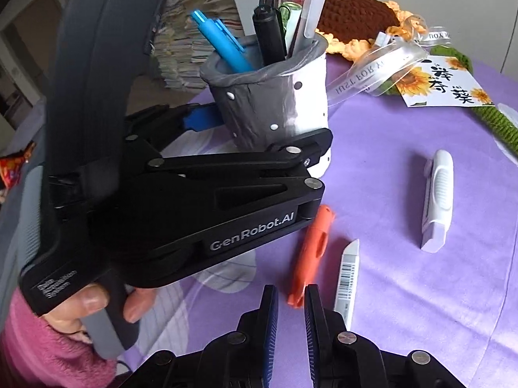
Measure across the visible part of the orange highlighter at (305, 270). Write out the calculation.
Real span ≈ 6.7 cm
Edge pixels: (294, 307), (327, 205)
Span in pixels = sqrt((327 - 294)^2 + (307 - 205)^2) = 107 px
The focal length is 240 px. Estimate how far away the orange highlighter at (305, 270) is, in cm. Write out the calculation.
Depth = focal length * real span / span in pixels = 240 * 6.7 / 107 = 15.0 cm
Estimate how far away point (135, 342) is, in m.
0.134
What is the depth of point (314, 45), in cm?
9.6
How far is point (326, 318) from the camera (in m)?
0.093
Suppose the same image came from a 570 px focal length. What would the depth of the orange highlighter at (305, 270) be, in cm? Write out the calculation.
Depth = focal length * real span / span in pixels = 570 * 6.7 / 107 = 35.7 cm
